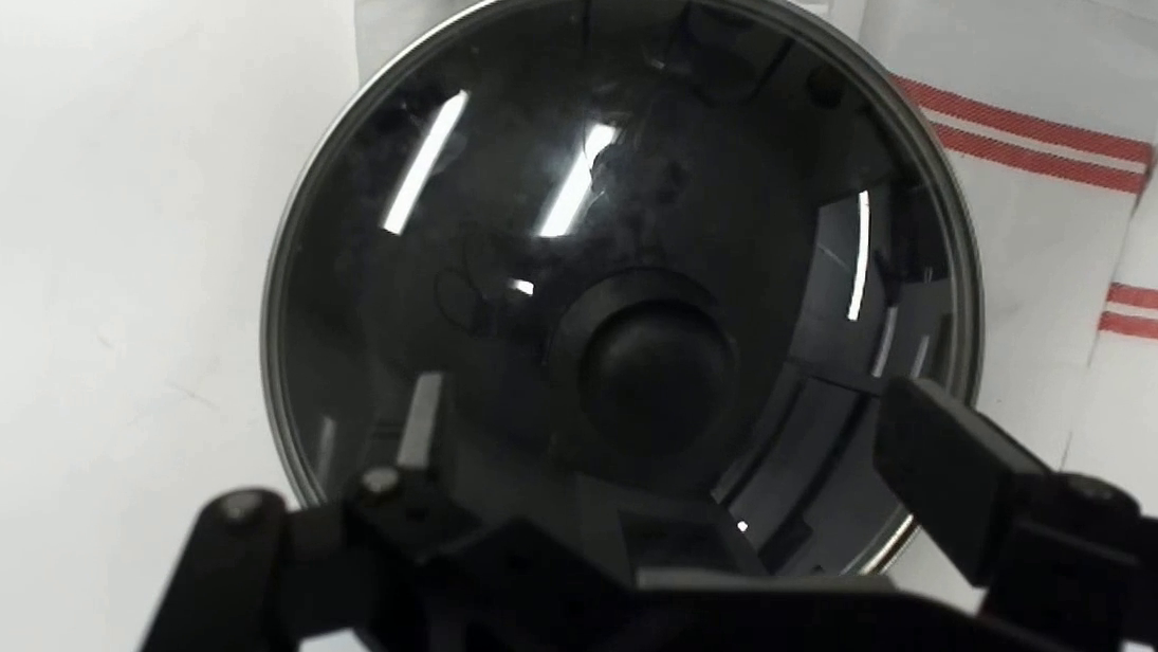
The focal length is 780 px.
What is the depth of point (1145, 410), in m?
0.393
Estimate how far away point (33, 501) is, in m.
0.383
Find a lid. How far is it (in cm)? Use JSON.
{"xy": [645, 320], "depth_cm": 21.7}
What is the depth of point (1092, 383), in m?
0.390
